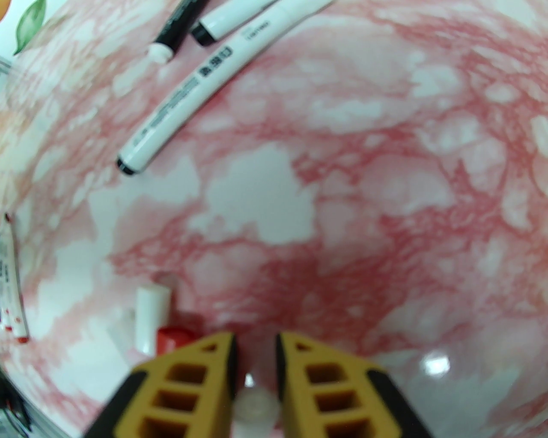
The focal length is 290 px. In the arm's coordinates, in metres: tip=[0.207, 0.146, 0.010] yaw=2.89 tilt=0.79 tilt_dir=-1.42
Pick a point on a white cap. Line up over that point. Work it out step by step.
White cap: pixel (150, 316)
Spot straight below the gripper: (275, 340)
Error right in the picture ≈ -0.051 m
Error up in the picture ≈ 0.006 m
Picture right, in the arm's axes = (cos(yaw), sin(yaw)) = (cos(2.89), sin(2.89)) = (-0.969, 0.249)
Picture up, in the arm's axes = (-sin(yaw), cos(yaw)) = (-0.249, -0.969)
Move = error right × picture right + error up × picture up = -0.051 × (-0.969, 0.249) + 0.006 × (-0.249, -0.969) = (0.048, -0.019) m
Target = tip + move = (0.207, 0.146) + (0.048, -0.019) = (0.255, 0.127) m
Length of the move = √(0.048² + (-0.019)²) = 0.052 m
Lined up before the move (within 0.02 m)? 0.052 ≥ 0.02, so no
